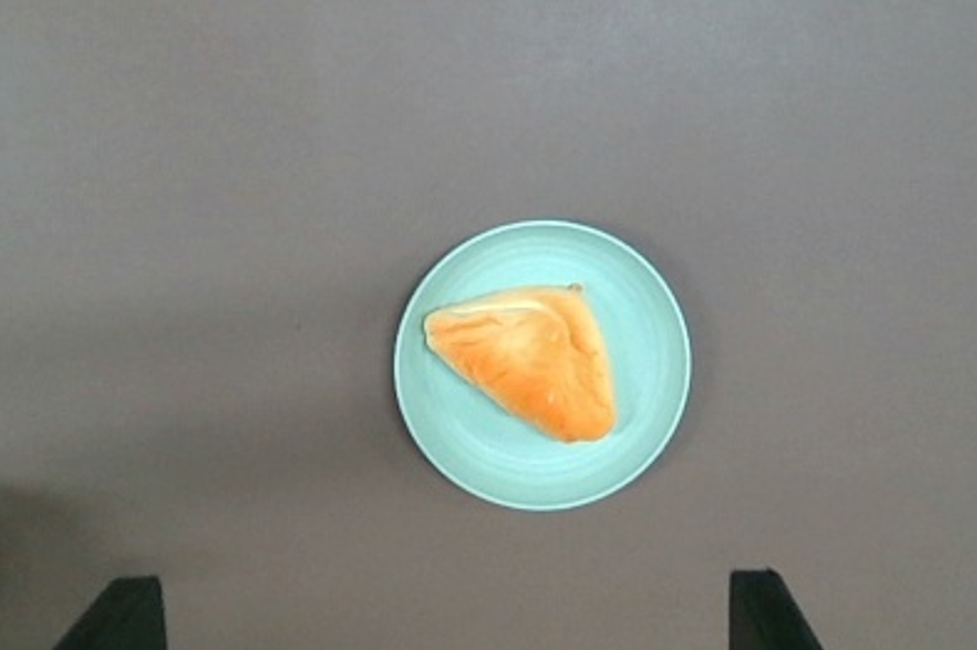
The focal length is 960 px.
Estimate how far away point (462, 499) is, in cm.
67.0
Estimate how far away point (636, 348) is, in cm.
65.3
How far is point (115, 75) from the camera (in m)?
0.634
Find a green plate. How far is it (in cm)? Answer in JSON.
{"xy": [482, 447], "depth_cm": 65.7}
